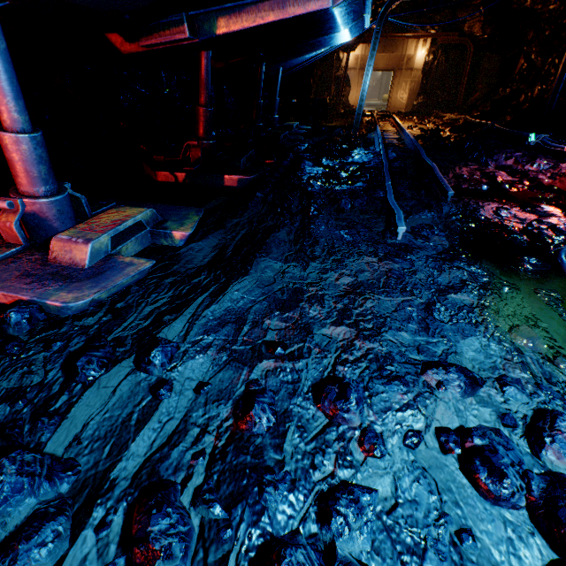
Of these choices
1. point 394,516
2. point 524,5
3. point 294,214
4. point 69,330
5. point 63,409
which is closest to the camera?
point 394,516

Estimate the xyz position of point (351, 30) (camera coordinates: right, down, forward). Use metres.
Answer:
(1.29, -4.76, 5.34)

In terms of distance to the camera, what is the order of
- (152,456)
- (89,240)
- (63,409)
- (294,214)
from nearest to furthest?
(152,456) < (63,409) < (89,240) < (294,214)

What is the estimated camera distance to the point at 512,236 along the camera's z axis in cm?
319

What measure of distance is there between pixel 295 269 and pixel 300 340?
2.72 ft

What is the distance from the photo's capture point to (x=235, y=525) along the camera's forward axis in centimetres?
98

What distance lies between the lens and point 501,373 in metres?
1.60

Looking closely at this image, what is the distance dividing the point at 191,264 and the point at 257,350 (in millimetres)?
1142

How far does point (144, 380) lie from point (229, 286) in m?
0.85

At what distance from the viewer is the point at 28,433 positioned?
4.00 ft

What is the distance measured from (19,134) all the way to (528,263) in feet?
14.0

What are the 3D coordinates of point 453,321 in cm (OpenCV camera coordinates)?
(116, 26, 192)

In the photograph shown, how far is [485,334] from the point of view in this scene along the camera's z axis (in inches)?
72.2

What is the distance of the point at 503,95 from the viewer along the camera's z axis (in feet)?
40.7

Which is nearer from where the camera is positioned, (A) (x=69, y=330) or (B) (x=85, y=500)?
(B) (x=85, y=500)

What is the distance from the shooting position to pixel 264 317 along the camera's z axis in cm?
189

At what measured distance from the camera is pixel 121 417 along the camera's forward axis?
1.30 meters

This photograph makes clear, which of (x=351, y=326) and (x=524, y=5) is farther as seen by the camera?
(x=524, y=5)

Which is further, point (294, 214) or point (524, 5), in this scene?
point (524, 5)

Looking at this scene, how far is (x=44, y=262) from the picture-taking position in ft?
6.88

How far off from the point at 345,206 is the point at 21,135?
3.10 metres

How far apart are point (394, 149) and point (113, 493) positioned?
7.72m

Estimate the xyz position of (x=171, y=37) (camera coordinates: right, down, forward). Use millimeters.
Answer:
(-1265, -2776, 3201)
